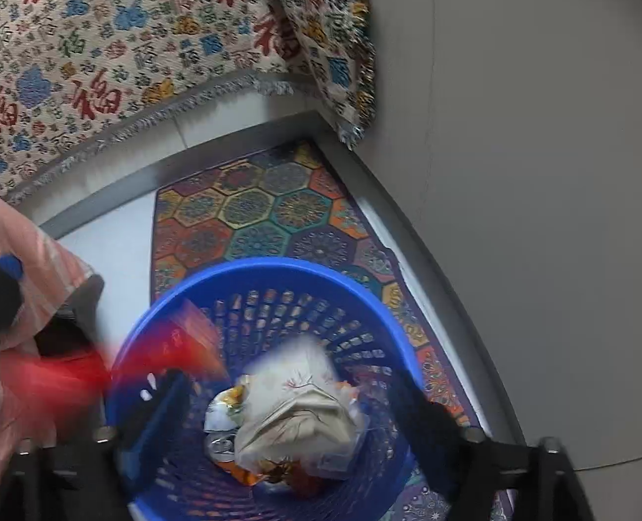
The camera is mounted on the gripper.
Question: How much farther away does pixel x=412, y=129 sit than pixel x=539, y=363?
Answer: roughly 103 mm

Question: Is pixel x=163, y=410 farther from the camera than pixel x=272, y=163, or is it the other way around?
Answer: pixel x=272, y=163

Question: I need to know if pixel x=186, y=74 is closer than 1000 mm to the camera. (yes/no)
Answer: yes

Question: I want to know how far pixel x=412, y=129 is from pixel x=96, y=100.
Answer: roughly 631 mm

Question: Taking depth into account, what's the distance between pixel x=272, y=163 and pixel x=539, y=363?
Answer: roughly 700 mm

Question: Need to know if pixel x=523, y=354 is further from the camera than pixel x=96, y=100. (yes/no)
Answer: no

